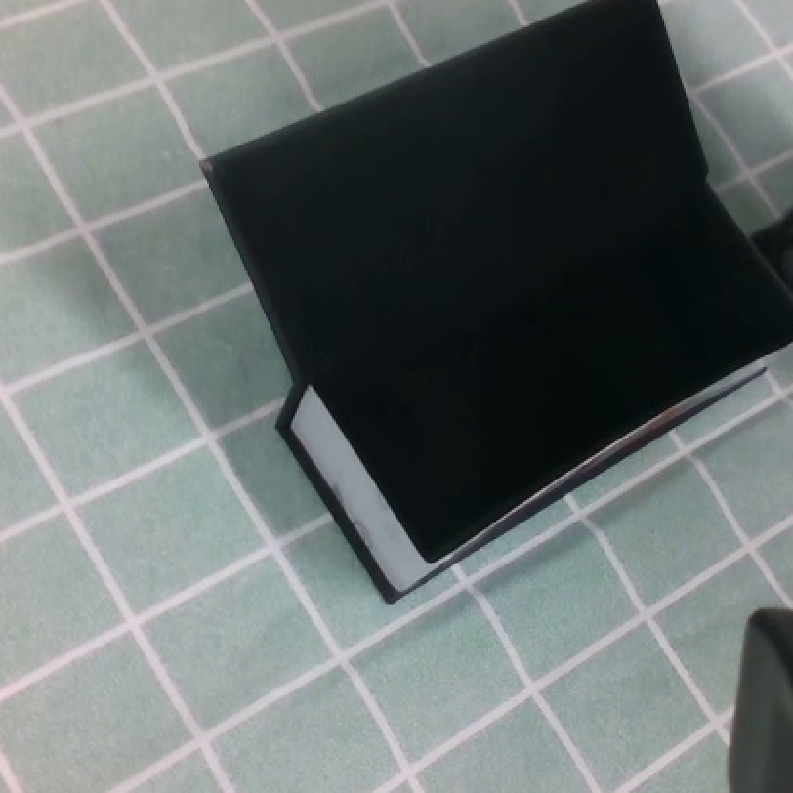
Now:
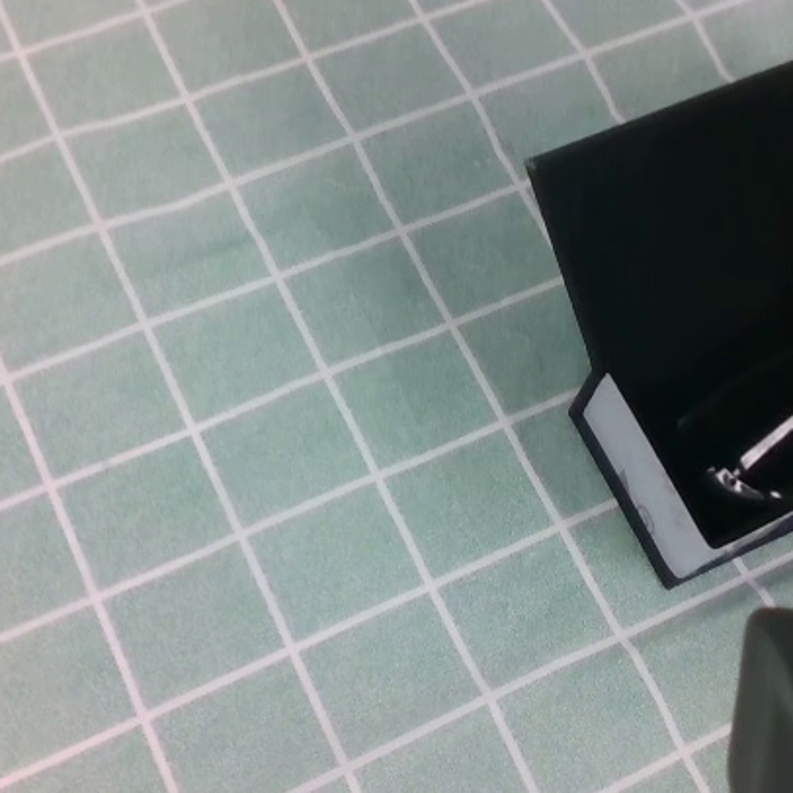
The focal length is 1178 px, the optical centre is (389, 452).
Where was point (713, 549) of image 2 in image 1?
[430, 561]
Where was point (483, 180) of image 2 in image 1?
[174, 173]
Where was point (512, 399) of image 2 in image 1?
[216, 411]
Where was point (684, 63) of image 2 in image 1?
[382, 49]
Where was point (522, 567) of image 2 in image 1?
[233, 593]
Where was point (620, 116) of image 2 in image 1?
[317, 104]
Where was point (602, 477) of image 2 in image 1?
[315, 491]
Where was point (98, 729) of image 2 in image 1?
out of view
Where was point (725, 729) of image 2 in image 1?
[450, 744]
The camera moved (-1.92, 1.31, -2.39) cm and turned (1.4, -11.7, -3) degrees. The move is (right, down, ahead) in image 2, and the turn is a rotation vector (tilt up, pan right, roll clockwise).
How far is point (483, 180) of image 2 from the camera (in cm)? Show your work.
Same point in image 1: (174, 173)
Lens distortion: small
Without the rotation = (174, 173) rotated by (-1.4, 11.7, 3) degrees = (431, 203)
Shift in x = 431 - 483 = -52 px
Pixels from centre = 431 - 389 = 42 px
Depth = (focal length · move right - pixels from centre · move ahead) / shift = (1178 · (-1.92) - 42 · (-2.39)) / (-52) = (-2261.76 - (-100.38)) / (-52) = -2161.38 / (-52) = 41.6 cm
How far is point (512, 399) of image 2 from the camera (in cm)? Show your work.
Same point in image 1: (216, 411)
Lens distortion: small
Without the rotation = (216, 411) rotated by (-1.4, 11.7, 3) degrees = (459, 437)
Shift in x = 459 - 512 = -53 px
Pixels from centre = 459 - 389 = 70 px
Depth = (focal length · move right - pixels from centre · move ahead) / shift = (1178 · (-1.92) - 70 · (-2.39)) / (-53) = (-2261.76 - (-167.3)) / (-53) = -2094.46 / (-53) = 39.5 cm
